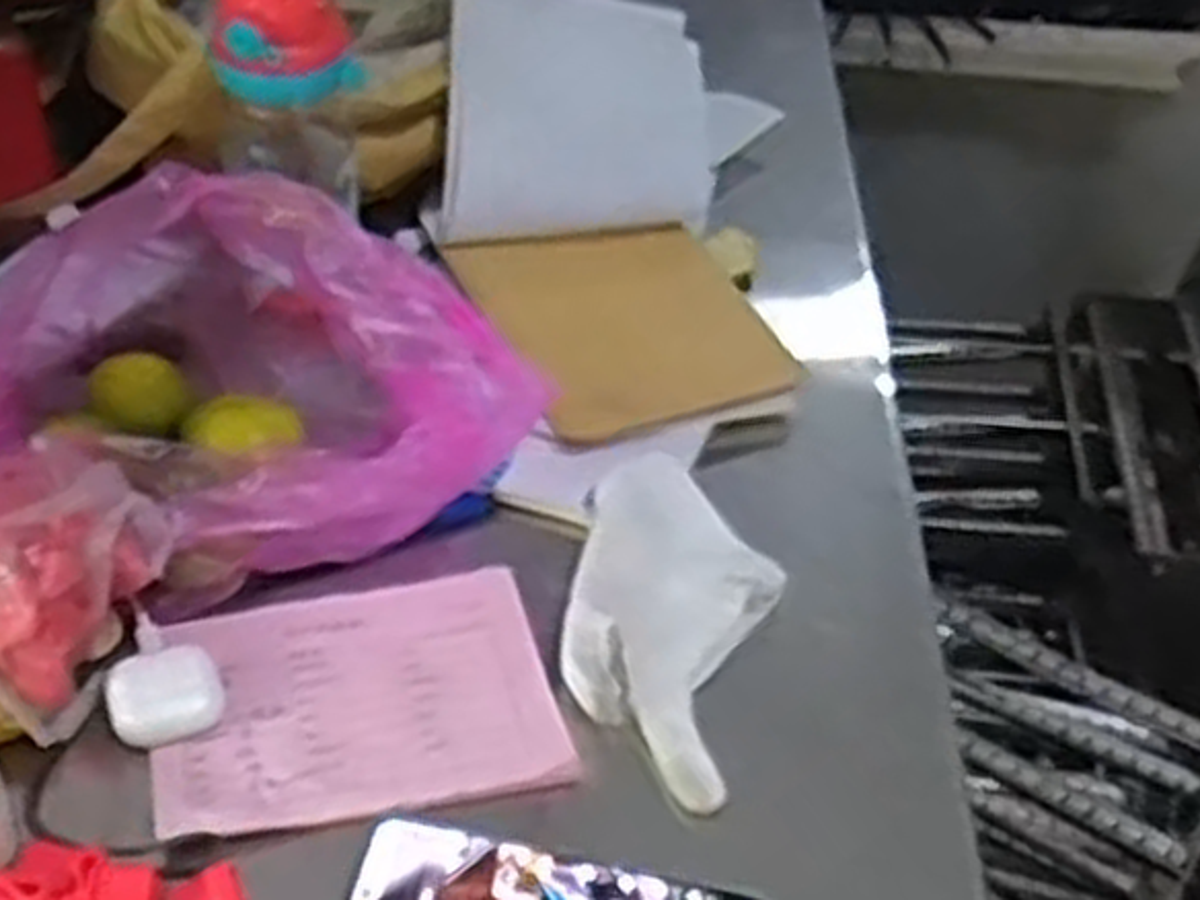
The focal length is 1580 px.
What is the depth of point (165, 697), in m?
0.67
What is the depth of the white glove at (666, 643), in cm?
70.9
